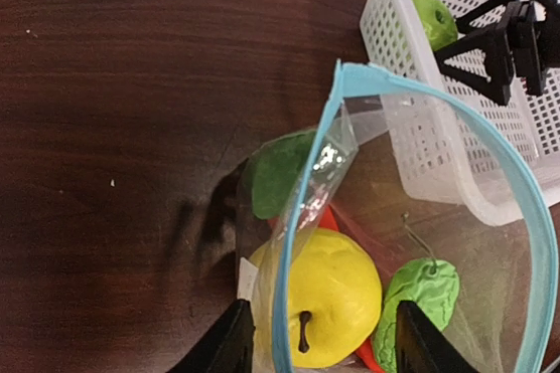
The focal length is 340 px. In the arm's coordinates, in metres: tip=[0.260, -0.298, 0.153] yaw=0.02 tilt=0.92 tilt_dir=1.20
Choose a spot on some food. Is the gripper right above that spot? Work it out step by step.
Food: pixel (335, 287)
Spot straight below the gripper: (231, 292)
Gap right in the image ≈ 0.028 m
Gap up in the image ≈ 0.008 m
Image right, in the arm's axes = (cos(yaw), sin(yaw)) = (cos(0.02), sin(0.02)) = (1.000, 0.020)
Image up, in the arm's axes = (-sin(yaw), cos(yaw)) = (-0.020, 1.000)
Move = gap right · image right + gap up · image up = 0.028 · (1.000, 0.020) + 0.008 · (-0.020, 1.000) = (0.028, 0.009) m
New position = tip + move = (0.260, -0.298) + (0.028, 0.009) = (0.288, -0.289) m
Length of the move = √(0.028² + 0.009²) = 0.029 m
Lined up (within 0.02 m)? 0.029 ≥ 0.02, so no
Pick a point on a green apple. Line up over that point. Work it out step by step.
Green apple: pixel (438, 23)
Spot straight below the gripper: (231, 292)
Gap right in the image ≈ 0.147 m
Gap up in the image ≈ 0.227 m
Image right, in the arm's axes = (cos(yaw), sin(yaw)) = (cos(0.02), sin(0.02)) = (1.000, 0.020)
Image up, in the arm's axes = (-sin(yaw), cos(yaw)) = (-0.020, 1.000)
Move = gap right · image right + gap up · image up = 0.147 · (1.000, 0.020) + 0.227 · (-0.020, 1.000) = (0.142, 0.230) m
New position = tip + move = (0.260, -0.298) + (0.142, 0.230) = (0.402, -0.068) m
Length of the move = √(0.142² + 0.230²) = 0.270 m
Lined up to begin with (within 0.02 m)? 0.270 ≥ 0.02, so no
